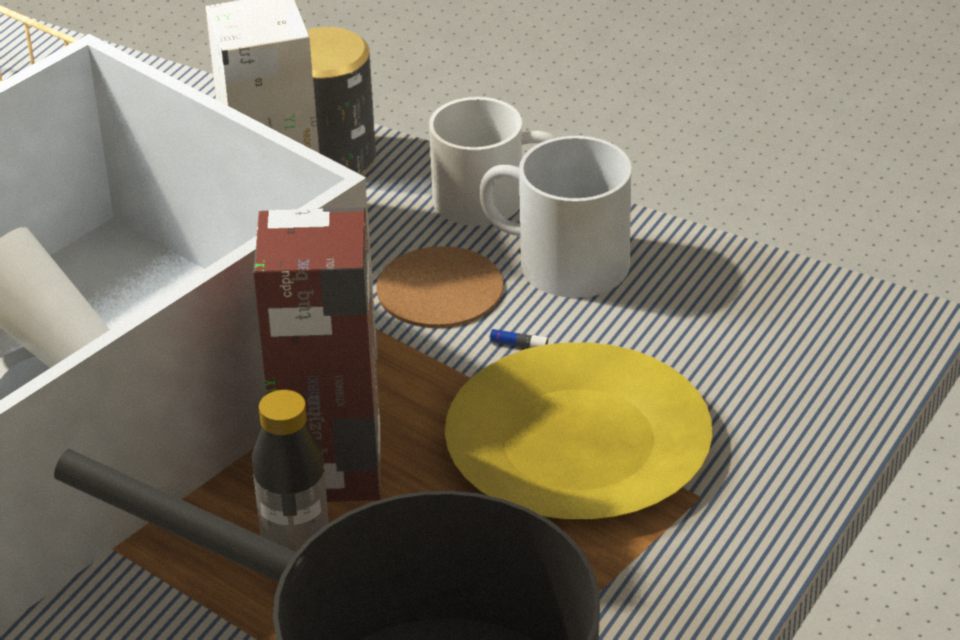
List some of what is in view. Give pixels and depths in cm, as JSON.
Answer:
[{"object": "cup", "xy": [42, 301], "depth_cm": 172.5}, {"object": "box", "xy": [323, 336], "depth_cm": 162.6}]

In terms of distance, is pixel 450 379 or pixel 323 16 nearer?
pixel 450 379

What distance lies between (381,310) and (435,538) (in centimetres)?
34.8

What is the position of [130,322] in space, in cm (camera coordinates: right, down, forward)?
(-23.3, 0.2, 161.4)

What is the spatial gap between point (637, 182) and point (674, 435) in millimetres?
1826

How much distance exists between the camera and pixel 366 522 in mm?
1556

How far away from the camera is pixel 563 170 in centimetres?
192.1

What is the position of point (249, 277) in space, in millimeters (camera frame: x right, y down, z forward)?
(-160, -29, 1682)

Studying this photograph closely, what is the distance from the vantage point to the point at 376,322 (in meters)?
1.88

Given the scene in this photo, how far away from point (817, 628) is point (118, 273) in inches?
47.79

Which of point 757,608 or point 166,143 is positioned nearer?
point 757,608

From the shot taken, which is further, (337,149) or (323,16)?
(323,16)

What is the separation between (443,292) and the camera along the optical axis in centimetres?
190.0

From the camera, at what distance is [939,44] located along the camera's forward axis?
382.2cm

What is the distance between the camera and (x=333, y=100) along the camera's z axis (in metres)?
1.97

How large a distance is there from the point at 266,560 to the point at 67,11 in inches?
102.09

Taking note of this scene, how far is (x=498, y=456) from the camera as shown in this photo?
1.74 meters

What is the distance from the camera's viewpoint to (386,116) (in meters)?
3.71
